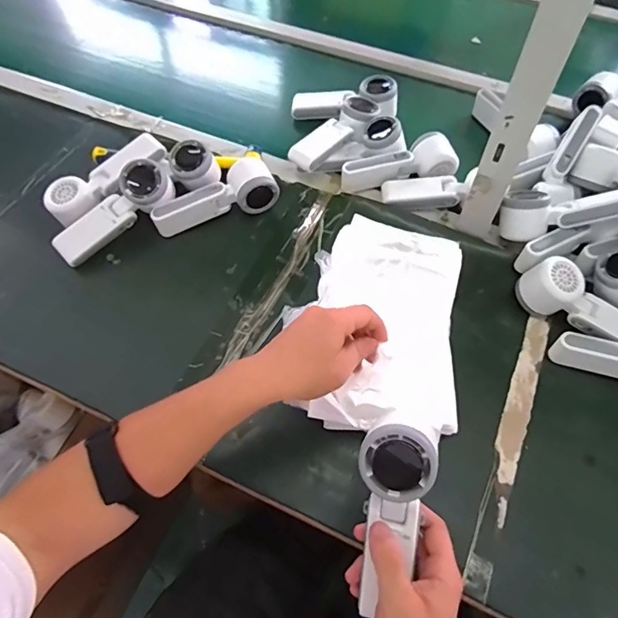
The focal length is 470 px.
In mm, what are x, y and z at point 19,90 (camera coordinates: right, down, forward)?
(-490, -370, 817)

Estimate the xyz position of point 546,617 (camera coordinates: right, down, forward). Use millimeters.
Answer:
(212, 276, 407)

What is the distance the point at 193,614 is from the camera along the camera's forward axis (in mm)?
540

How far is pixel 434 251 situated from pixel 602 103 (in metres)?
0.43

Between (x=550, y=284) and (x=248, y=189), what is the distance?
1.276ft

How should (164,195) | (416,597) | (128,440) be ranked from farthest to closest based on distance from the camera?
(164,195), (128,440), (416,597)

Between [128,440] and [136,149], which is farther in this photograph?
[136,149]

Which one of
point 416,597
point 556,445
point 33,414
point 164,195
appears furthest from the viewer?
point 33,414

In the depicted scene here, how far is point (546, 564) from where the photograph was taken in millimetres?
432

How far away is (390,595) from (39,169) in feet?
2.40

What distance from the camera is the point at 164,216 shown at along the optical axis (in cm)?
62.3

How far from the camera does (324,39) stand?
874 millimetres

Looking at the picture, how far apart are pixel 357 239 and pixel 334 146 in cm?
20.0

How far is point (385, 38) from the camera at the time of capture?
1.97 meters

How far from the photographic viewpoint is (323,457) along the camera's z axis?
523 mm

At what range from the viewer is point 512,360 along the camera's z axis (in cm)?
53.9

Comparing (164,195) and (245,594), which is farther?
(164,195)

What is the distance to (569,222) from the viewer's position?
57.7 centimetres

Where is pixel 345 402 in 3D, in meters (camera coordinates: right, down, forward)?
(0.036, 0.094, 0.469)

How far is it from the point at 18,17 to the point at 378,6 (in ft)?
4.08

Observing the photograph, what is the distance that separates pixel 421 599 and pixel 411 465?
92mm

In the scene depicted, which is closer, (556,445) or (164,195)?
(556,445)

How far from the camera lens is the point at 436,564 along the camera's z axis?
35.6 centimetres
